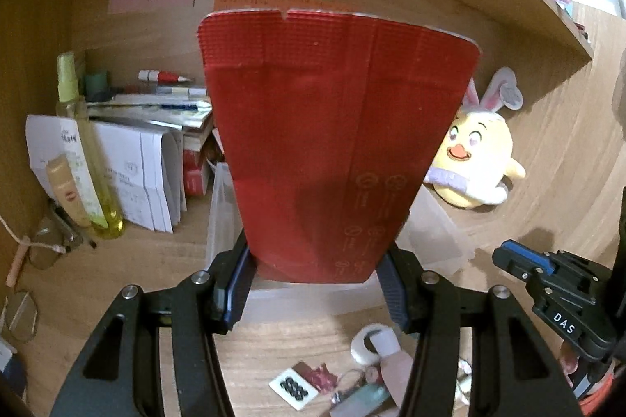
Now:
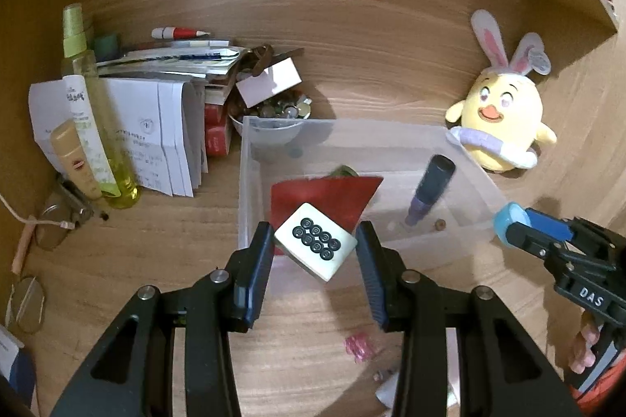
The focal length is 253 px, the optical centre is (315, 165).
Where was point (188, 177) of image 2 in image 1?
[168, 216]
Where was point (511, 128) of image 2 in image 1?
[479, 165]
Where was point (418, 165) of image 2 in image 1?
hidden
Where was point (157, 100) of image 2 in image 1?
[139, 147]
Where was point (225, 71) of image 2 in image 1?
[199, 123]
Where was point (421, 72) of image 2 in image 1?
hidden
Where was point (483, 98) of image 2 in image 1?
[452, 137]
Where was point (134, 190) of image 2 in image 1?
[120, 223]
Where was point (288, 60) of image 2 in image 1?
hidden
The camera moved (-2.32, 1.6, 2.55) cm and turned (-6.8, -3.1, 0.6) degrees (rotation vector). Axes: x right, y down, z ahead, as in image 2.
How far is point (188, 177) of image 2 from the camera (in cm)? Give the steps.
Match in image 1: (168, 216)
Lens distortion: too large to triangulate
Estimated depth ≈ 23.4 cm
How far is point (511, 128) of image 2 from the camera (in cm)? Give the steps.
Match in image 1: (479, 165)
Lens distortion: too large to triangulate
Estimated depth ≈ 29.9 cm
